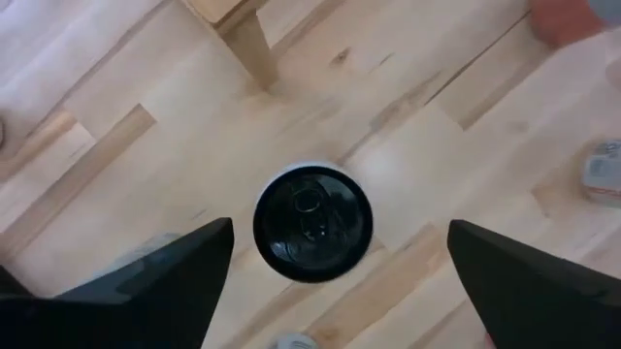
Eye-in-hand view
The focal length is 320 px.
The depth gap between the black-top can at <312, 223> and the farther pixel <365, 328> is 17 centimeters.
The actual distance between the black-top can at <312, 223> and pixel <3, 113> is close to 32 centimeters.
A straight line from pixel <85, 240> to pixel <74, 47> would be 18 centimeters long.
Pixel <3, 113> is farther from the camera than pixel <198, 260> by 20 centimeters.
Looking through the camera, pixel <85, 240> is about 29 centimeters away.
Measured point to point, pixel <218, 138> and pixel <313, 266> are 18 centimeters apart.
